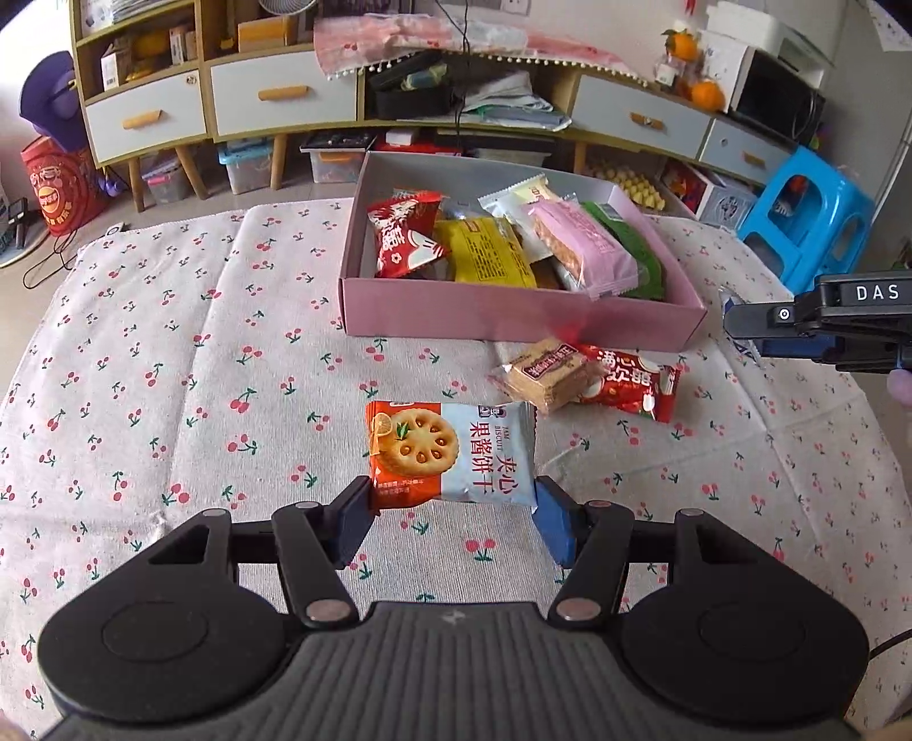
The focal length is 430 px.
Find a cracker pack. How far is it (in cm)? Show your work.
Location: (548, 371)
Opposite edges: (522, 352), (573, 399)
Size in pixels = √((573 − 522)² + (399 − 352)²) = 69 px
Physical size ≈ 4.0 cm
Depth = focal length × physical size ÷ size in pixels = 430 × 4.0 ÷ 69 = 24.9 cm
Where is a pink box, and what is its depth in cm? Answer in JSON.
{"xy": [513, 317], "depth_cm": 25.4}
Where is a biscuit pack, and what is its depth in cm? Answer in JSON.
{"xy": [451, 454], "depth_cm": 13.9}
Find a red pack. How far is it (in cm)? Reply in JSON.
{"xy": [633, 385], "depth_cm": 23.2}
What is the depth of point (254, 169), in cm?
94.1
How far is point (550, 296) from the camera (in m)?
0.242
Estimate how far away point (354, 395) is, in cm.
22.9
